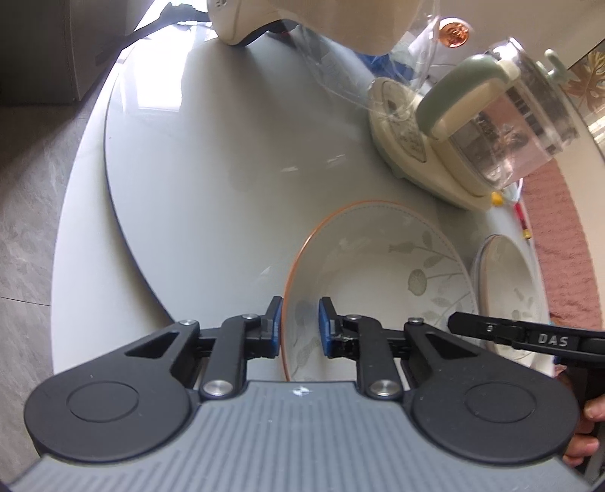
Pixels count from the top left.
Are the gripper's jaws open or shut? Open, around the dish's rim
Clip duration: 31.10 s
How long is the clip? The clip is 31.10 s long.
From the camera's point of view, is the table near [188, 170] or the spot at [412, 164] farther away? The spot at [412, 164].
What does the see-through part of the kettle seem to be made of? It seems to be made of clear glass.
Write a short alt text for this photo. A gripper reaches toward a patterned dish on a round white table with a clear kettle nearby.
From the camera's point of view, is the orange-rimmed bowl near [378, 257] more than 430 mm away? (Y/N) N.
